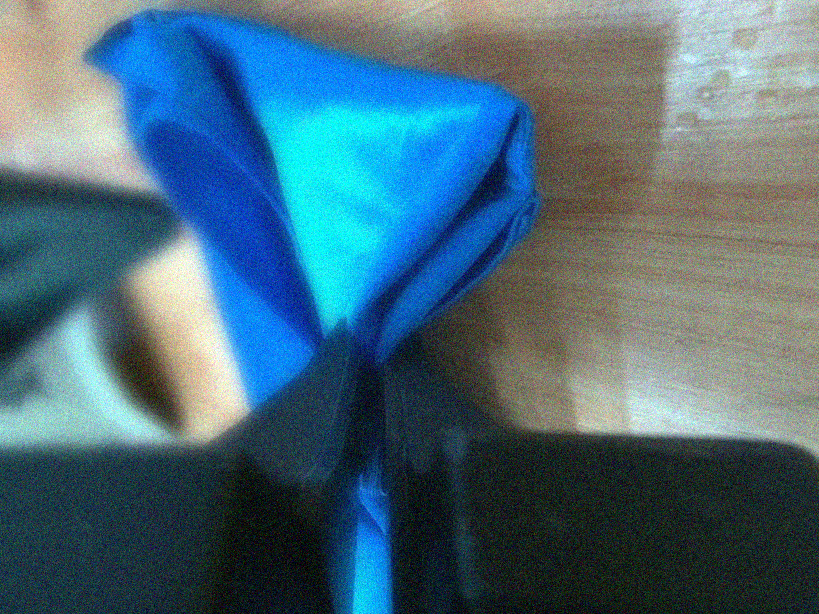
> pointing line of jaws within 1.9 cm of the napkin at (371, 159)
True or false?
false
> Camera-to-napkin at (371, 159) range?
12.9 cm
